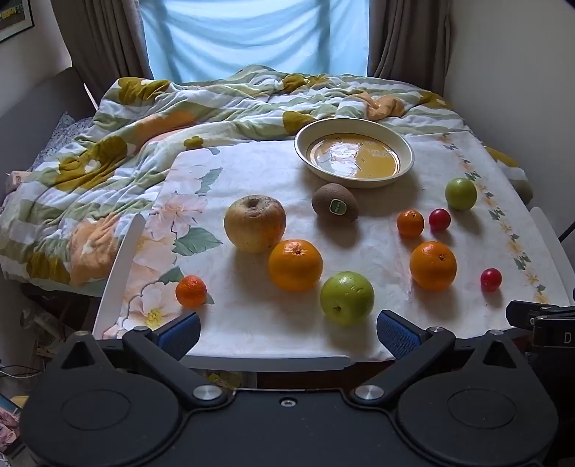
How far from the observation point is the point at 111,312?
0.265m

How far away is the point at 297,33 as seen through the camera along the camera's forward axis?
126.9cm

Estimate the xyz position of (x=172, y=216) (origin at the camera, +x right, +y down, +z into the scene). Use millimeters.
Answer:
(-171, -26, 386)

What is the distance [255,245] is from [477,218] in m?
0.340

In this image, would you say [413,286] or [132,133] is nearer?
[413,286]

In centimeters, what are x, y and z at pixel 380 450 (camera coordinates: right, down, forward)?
(1.8, 4.2, 3.9)

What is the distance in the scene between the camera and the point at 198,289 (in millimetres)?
280

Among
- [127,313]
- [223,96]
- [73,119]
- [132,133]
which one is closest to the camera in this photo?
[127,313]

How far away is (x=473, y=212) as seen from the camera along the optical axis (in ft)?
1.198

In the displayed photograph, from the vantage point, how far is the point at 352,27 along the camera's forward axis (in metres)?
1.233

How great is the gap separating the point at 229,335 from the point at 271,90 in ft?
3.670

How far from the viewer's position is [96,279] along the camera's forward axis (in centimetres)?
61.4

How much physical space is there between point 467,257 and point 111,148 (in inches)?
43.41

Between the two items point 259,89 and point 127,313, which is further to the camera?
point 259,89

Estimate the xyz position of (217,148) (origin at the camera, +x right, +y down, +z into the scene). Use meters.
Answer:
(-0.135, -0.165, 0.501)

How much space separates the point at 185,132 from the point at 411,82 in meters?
1.288

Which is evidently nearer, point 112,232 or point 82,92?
point 112,232

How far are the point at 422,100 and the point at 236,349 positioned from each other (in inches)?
49.21

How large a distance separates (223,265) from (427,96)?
4.086 ft

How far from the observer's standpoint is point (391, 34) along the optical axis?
1.100 m

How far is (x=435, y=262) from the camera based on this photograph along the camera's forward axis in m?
0.264

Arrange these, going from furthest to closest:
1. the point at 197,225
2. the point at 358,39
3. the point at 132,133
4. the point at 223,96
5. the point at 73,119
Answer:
the point at 358,39 > the point at 73,119 > the point at 223,96 > the point at 132,133 > the point at 197,225

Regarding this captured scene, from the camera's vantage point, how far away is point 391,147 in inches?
17.99
